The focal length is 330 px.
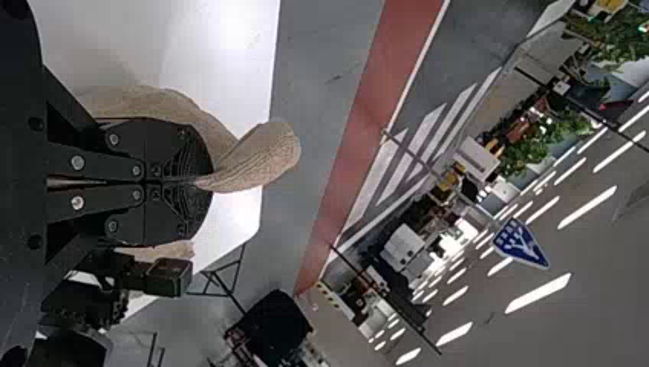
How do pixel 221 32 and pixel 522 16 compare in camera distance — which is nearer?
pixel 221 32

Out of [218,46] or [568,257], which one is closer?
[218,46]

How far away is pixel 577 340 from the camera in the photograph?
10.337ft

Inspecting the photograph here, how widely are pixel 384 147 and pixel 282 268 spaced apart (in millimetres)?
2150

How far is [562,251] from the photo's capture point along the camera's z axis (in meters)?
5.159

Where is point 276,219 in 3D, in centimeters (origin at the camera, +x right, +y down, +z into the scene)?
(-46.9, 36.2, 322.2)

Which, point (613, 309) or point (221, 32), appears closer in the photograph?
point (221, 32)

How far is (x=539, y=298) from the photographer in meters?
4.491

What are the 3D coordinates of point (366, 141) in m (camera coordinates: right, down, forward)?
(0.448, -0.436, 3.556)

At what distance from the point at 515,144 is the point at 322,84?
9.292 m

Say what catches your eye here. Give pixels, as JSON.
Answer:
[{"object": "towel", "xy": [256, 156]}]

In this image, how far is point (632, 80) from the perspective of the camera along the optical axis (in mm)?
9835

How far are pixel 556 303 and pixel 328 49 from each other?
4.159 metres

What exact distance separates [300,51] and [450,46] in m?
2.240

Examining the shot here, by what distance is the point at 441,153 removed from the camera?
7101 mm

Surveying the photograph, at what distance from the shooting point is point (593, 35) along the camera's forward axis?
6.586 m

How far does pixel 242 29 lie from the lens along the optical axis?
478 mm

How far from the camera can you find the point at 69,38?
347 millimetres
